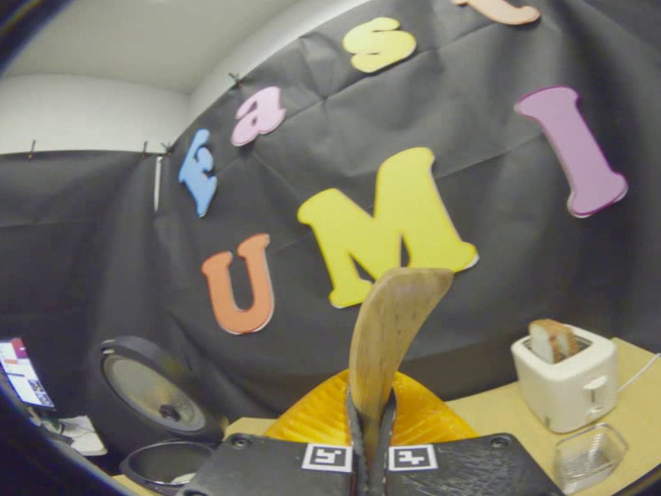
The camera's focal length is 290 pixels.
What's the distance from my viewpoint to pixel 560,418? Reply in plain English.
In camera coordinates, pixel 560,418 has a depth of 262 millimeters.

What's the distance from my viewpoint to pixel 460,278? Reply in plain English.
In camera coordinates, pixel 460,278 has a depth of 558 millimeters.

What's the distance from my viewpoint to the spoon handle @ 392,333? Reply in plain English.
In camera coordinates, the spoon handle @ 392,333 has a depth of 98 millimeters.

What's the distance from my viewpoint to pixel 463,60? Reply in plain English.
In camera coordinates, pixel 463,60 has a depth of 531 millimeters.

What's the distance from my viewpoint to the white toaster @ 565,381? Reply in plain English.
In camera coordinates, the white toaster @ 565,381 has a depth of 261 millimeters.

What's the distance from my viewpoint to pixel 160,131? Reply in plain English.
In camera coordinates, pixel 160,131 has a depth of 1567 millimeters.

